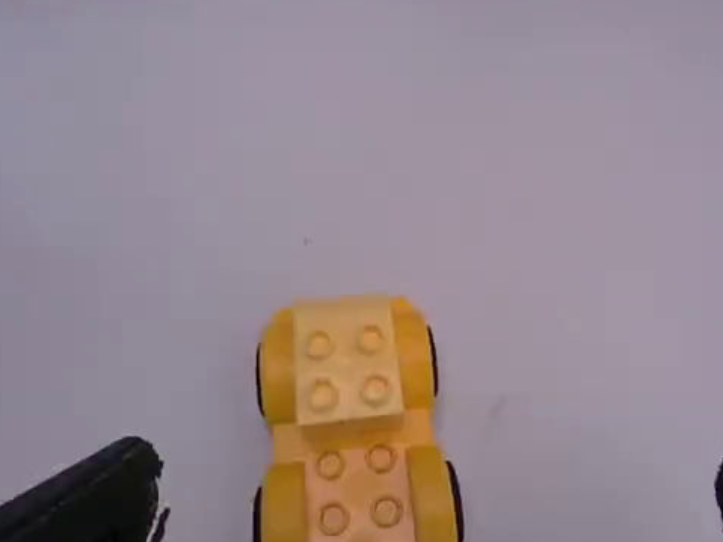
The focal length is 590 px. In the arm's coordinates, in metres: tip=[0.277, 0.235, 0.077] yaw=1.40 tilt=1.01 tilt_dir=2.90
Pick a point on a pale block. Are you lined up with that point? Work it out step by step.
Pale block: pixel (347, 361)
Where the gripper would land if lowered vertically: (411, 537)
Gap right in the image ≈ -0.020 m
Gap up in the image ≈ 0.048 m
Image right, in the arm's axes = (cos(yaw), sin(yaw)) = (cos(1.40), sin(1.40)) = (0.170, 0.985)
Image up, in the arm's axes = (-sin(yaw), cos(yaw)) = (-0.985, 0.170)
Move = gap right × image right + gap up × image up = -0.020 × (0.170, 0.985) + 0.048 × (-0.985, 0.170) = (-0.051, -0.012) m
New position = tip + move = (0.277, 0.235) + (-0.051, -0.012) = (0.226, 0.223) m
Length of the move = √((-0.051)² + (-0.012)²) = 0.052 m
Lined up (within 0.02 m)? 0.052 ≥ 0.02, so no
